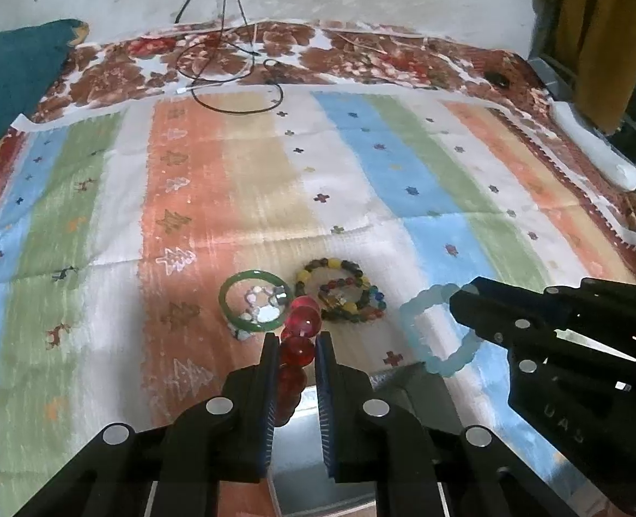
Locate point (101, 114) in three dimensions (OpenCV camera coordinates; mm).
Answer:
(-428, -293, 522)

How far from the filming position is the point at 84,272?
1.018 ft

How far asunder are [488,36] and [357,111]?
0.879m

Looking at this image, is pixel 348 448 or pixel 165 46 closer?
pixel 348 448

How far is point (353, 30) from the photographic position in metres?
0.848

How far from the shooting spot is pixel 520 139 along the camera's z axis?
72.4 cm

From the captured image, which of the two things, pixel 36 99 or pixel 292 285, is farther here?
pixel 36 99

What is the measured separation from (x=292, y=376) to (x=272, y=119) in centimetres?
52.3

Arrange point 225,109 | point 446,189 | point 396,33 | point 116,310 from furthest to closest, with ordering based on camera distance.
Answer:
point 396,33 → point 225,109 → point 446,189 → point 116,310

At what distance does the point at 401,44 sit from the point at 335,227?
2.661 feet

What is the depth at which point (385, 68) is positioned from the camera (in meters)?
0.801

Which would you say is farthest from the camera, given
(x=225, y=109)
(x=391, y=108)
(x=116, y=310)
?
(x=391, y=108)

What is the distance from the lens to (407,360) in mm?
313

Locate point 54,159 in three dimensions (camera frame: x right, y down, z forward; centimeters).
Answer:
(-45.2, -17.5, 42.8)

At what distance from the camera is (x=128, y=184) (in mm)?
407

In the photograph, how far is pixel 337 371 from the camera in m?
0.096

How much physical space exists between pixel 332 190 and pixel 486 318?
1.112 ft

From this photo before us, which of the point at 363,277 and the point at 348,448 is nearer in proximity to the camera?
the point at 348,448

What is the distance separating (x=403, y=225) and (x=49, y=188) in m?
0.527

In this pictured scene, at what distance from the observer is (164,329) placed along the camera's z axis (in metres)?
0.288

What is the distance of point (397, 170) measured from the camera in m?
0.511

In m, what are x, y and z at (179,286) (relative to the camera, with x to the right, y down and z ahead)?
(-0.141, 0.028, 0.322)

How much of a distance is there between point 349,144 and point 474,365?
1.291 ft
